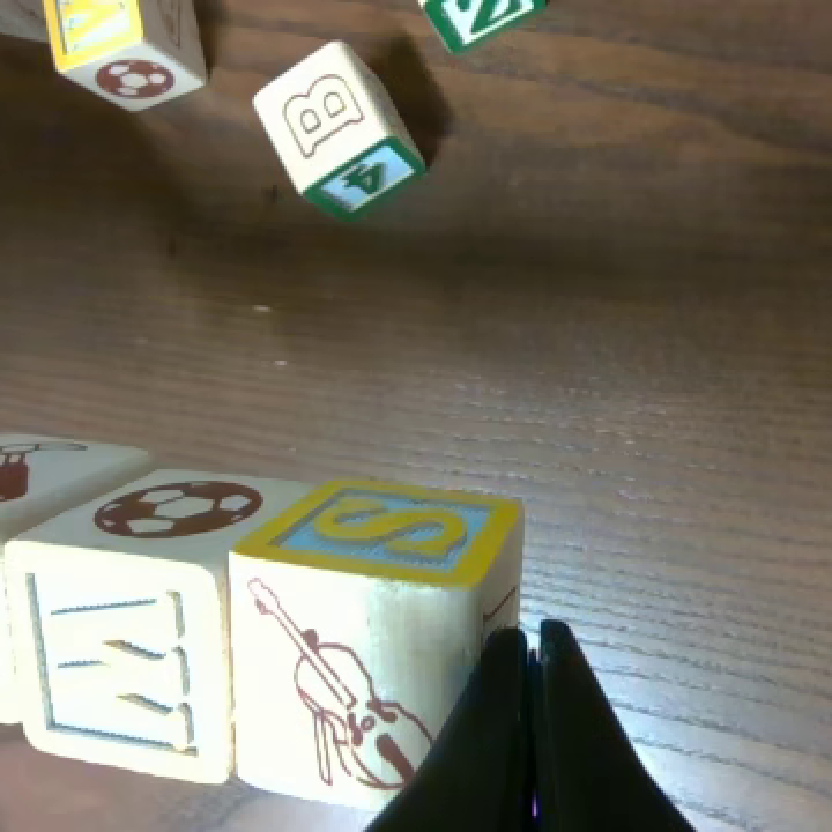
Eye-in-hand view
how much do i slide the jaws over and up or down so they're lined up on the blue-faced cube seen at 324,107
Roughly 48 millimetres to the left and 63 millimetres up.
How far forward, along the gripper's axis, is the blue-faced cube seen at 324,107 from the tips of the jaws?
Looks like 132 millimetres.
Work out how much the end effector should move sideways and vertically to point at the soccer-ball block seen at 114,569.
Move the gripper 50 millimetres to the left and 14 millimetres up.
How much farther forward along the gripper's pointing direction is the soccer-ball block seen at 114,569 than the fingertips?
Approximately 6 millimetres.
